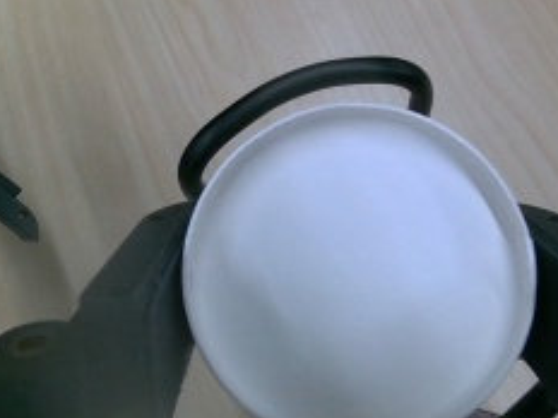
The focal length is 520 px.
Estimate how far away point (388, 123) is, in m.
0.08
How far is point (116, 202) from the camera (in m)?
0.26
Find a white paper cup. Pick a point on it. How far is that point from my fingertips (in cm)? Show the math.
Where the fingertips would meet: pixel (345, 236), depth ~ 11.2 cm
White paper cup: pixel (359, 270), depth ~ 7.9 cm
Forward = object depth - fingertip depth = 7.9 - 11.2 = -3.3 cm
Right of the fingertips ~ 0.0 cm
Down from the fingertips ~ 0.3 cm
Total distance = sqrt(forward**2 + right**2 + down**2) = sqrt((-3.3)**2 + 0.0**2 + 0.3**2) = 3.3 cm
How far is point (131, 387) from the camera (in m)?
0.07
